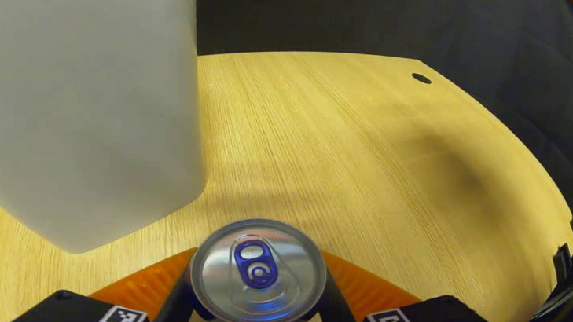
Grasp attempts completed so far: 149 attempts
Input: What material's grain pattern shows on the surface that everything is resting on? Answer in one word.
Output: Wood
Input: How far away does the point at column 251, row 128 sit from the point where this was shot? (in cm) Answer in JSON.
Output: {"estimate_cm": 35.0}
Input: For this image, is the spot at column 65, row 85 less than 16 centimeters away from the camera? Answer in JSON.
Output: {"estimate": true}
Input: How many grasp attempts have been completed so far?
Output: So far, 149 grasp attempts have been completed.
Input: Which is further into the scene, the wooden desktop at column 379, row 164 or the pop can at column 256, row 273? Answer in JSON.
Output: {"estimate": "wooden desktop"}
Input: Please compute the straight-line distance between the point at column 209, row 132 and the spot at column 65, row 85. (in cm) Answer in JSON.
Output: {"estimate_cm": 24.2}
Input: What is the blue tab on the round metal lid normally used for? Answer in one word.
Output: Opening
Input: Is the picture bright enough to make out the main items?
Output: Yes, the lighting is bright enough to see the main items clearly.
